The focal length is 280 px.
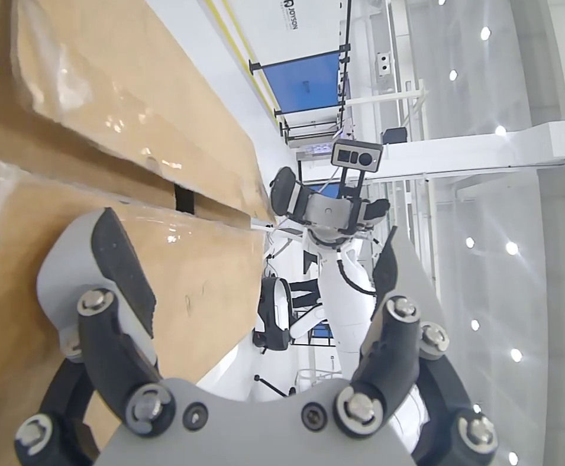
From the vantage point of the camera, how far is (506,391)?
6.051 meters

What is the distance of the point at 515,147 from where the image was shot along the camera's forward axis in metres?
5.589

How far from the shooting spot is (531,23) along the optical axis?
5196 mm

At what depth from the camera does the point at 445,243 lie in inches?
316.76

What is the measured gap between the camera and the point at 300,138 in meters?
5.832

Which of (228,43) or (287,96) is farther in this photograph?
(287,96)

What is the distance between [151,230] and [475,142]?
7.070m

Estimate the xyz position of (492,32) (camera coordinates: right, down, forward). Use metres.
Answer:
(4.391, -4.173, 5.669)

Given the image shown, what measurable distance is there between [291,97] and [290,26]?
1463 mm

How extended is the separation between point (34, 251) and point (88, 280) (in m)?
0.025

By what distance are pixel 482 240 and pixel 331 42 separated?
6395 mm

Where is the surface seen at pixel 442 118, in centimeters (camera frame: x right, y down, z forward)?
(401.3, -287.3, 718.1)

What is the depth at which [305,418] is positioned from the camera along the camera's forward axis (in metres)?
0.064

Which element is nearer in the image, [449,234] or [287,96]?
[287,96]

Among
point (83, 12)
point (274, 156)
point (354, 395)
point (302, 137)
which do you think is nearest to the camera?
point (354, 395)

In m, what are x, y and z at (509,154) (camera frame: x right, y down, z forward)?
(4.466, -1.551, 5.660)

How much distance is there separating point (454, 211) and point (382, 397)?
916.4cm

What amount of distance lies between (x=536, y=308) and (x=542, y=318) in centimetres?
20.2

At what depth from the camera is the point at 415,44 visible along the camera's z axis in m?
6.800

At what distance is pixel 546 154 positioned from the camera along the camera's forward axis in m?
5.337

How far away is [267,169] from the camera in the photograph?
4108mm

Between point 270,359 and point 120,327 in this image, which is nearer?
point 120,327

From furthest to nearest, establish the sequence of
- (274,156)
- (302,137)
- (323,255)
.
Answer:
(302,137) → (274,156) → (323,255)
